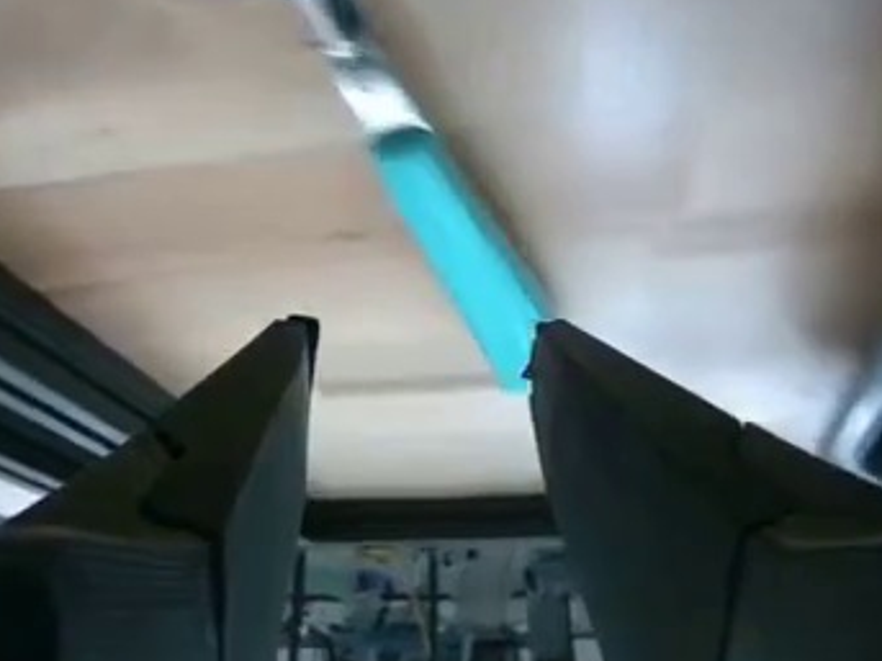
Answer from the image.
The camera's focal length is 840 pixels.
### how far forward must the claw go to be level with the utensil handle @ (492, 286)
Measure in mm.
63 mm.

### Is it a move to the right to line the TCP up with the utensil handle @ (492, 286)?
Yes.

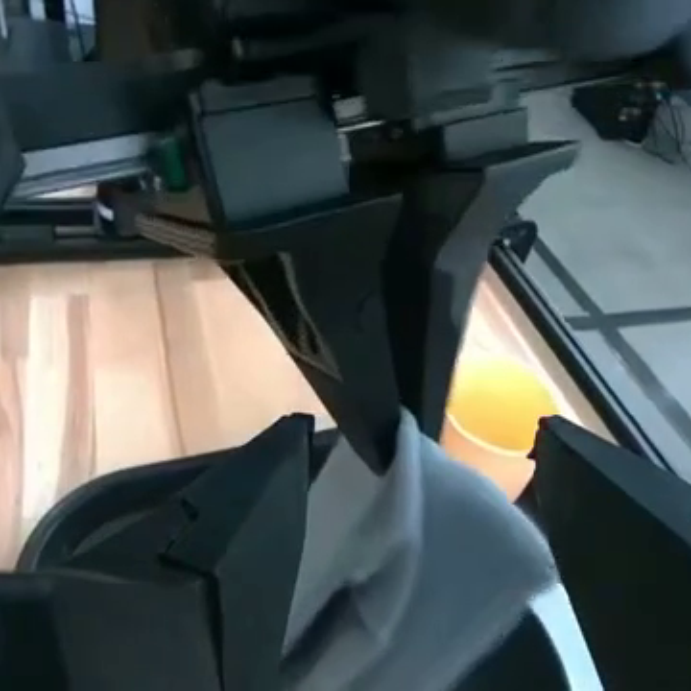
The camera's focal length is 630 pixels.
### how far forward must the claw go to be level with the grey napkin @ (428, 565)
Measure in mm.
5 mm.

